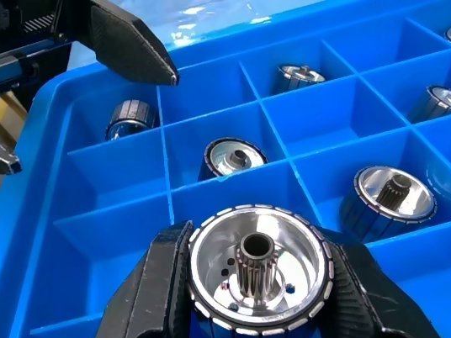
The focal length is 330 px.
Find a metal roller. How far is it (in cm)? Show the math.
Position in the image: (262, 266)
Opposite edges: (188, 280), (331, 287)
Size in the image = sqrt((331 - 188)^2 + (287 - 280)^2) = 143 px
Physical size ≈ 3.4 cm
Depth = focal length * physical size / size in the image = 330 * 3.4 / 143 = 7.8 cm
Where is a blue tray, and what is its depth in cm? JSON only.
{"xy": [73, 222], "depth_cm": 14.0}
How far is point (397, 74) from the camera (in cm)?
17.3
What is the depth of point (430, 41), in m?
0.186
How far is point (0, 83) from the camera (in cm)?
13.0
